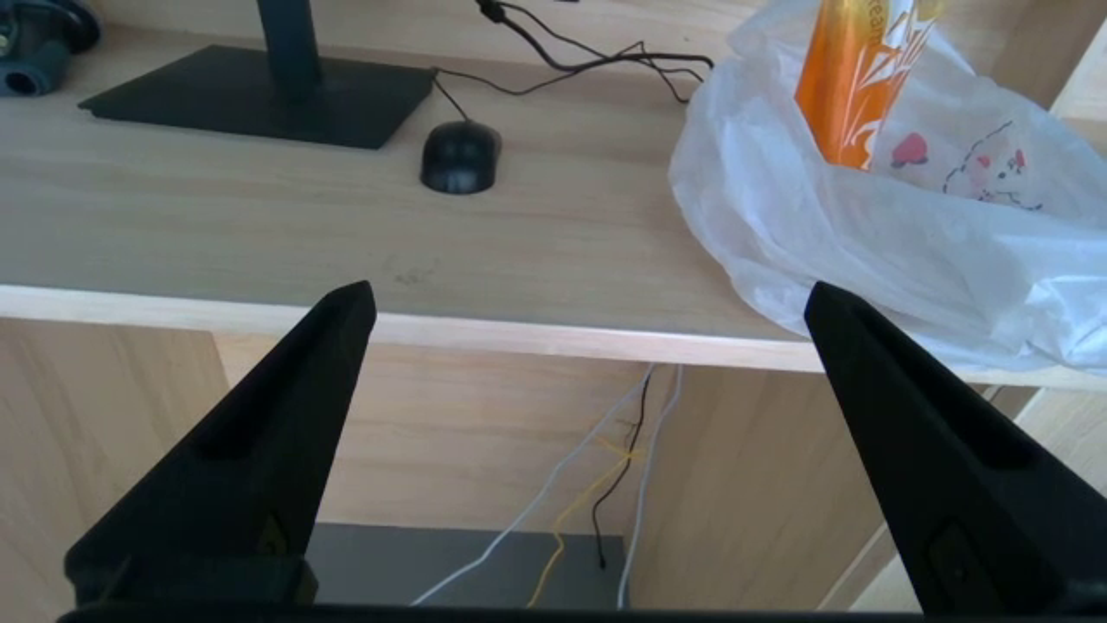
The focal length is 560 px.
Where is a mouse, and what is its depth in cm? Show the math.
Position in the image: (462, 156)
Opposite edges: (422, 154), (496, 161)
Span in the image = √((496 - 422)² + (161 - 154)²) = 74 px
Physical span ≈ 4.9 cm
Distance from the camera = focal length × physical span / span in the image = 560 × 4.9 / 74 = 37.1 cm
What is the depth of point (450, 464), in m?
1.02
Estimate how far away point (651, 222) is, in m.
0.37
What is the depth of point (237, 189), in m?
0.35
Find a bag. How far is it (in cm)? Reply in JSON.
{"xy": [917, 225], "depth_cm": 21.3}
